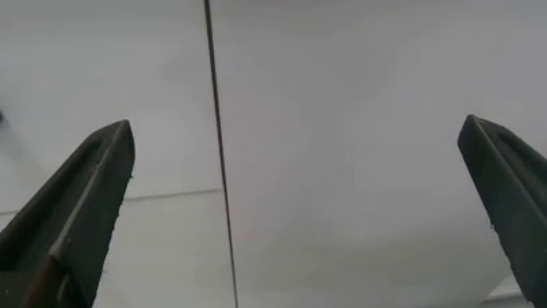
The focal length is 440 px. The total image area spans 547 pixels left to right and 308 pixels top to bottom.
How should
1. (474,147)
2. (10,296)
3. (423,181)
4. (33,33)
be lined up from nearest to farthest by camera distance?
(10,296), (474,147), (33,33), (423,181)

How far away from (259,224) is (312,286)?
185mm

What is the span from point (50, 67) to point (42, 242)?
0.656 ft

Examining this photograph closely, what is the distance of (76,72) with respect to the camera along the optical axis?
25.9 centimetres

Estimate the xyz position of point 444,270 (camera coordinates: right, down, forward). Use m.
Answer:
(0.231, 0.157, 0.604)

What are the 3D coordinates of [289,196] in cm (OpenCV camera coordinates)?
(1.4, 3.7, 39.8)

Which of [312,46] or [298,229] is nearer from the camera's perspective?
[312,46]

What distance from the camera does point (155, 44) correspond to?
252 millimetres

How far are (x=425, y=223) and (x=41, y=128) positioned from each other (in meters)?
0.382

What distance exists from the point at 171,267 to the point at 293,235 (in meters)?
0.134

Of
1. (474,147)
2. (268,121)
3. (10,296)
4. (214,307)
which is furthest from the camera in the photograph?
(214,307)

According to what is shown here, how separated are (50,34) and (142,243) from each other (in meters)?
0.237

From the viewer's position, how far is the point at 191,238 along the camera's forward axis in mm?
428

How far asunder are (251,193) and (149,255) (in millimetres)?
137

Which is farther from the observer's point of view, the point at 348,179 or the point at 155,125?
the point at 348,179

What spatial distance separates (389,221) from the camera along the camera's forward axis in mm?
465

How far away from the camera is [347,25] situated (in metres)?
0.264

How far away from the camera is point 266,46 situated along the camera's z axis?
26.6cm

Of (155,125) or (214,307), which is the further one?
(214,307)

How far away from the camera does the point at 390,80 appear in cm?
30.6

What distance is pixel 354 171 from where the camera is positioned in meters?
0.386

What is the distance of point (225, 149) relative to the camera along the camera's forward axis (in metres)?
0.335

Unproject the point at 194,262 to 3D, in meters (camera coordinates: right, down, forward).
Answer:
(-0.083, 0.113, 0.466)
